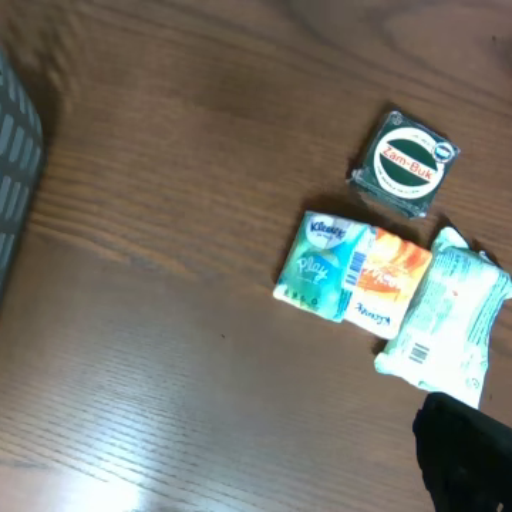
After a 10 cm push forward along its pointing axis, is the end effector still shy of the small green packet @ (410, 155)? Yes
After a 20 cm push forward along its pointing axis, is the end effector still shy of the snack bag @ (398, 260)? Yes
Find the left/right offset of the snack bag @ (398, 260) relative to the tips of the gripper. Right: 0.161 m
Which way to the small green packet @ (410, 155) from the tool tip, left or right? Right
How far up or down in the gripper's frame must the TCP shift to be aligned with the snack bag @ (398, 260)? Down: 0.085 m
